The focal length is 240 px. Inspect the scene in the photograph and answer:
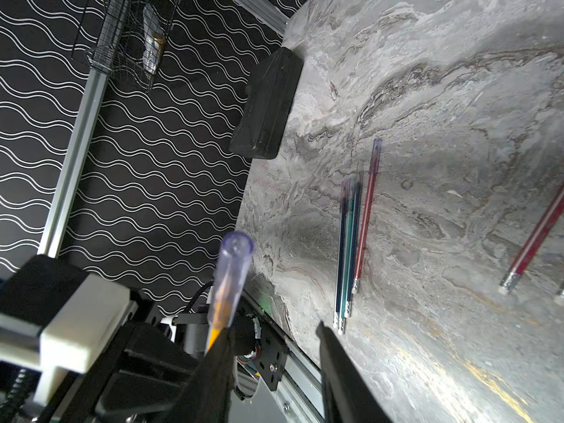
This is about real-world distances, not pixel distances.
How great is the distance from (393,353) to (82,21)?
0.798 meters

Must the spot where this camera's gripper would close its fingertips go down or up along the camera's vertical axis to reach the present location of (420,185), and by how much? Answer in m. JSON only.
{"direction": "up", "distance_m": 0.077}

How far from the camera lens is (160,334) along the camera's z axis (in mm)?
177

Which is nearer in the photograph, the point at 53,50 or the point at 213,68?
the point at 53,50

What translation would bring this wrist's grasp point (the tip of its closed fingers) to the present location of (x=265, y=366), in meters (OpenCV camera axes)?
(-0.028, 0.198, 0.314)

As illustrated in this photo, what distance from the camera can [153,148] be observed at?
600mm

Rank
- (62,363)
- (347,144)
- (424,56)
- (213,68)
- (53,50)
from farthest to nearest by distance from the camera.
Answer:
(213,68)
(53,50)
(347,144)
(424,56)
(62,363)

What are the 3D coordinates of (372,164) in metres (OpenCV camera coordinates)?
(0.121, -0.059, 0.319)

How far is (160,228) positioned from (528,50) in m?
0.707

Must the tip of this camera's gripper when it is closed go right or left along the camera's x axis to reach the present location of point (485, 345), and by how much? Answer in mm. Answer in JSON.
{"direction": "right", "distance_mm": 167}

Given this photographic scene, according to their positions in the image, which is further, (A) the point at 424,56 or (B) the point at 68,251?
(B) the point at 68,251

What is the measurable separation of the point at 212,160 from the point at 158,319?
1.800 feet

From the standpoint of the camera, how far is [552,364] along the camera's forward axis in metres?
0.169

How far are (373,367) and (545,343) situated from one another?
0.484 ft

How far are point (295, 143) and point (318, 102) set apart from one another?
0.089 meters

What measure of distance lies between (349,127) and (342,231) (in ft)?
0.530

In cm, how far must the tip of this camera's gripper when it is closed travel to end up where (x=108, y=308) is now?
8.9

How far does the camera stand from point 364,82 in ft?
1.237

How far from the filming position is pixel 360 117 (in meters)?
0.366

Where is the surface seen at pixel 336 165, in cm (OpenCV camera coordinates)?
(8.9, -7.0, 38.6)

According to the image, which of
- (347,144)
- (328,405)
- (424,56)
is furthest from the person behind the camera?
(347,144)

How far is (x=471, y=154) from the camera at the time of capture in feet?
0.770

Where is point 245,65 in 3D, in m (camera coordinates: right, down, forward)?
(-0.111, -0.415, 0.710)

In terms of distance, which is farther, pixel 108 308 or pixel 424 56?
pixel 424 56

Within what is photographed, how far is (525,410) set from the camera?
0.175 m

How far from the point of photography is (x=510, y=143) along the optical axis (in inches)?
8.34

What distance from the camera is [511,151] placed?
210 mm
